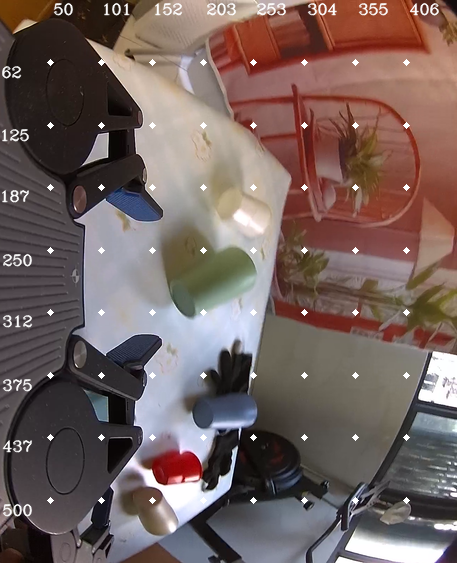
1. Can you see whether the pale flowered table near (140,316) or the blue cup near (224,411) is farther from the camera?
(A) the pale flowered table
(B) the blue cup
(B)
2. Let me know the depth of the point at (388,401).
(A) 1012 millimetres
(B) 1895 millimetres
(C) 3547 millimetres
(A)
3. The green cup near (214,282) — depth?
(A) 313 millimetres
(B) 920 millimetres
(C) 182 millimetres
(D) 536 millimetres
(A)
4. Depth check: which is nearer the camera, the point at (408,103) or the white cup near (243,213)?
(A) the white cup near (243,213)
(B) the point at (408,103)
(A)
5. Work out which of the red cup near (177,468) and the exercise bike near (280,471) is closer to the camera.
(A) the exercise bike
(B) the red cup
(B)
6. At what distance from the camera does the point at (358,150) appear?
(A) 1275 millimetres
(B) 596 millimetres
(B)
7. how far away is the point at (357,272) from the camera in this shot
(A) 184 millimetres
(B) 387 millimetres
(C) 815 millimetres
(C)
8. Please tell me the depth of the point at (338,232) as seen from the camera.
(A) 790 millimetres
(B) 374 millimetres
(A)
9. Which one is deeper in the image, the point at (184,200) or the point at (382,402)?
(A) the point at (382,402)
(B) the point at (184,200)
(A)
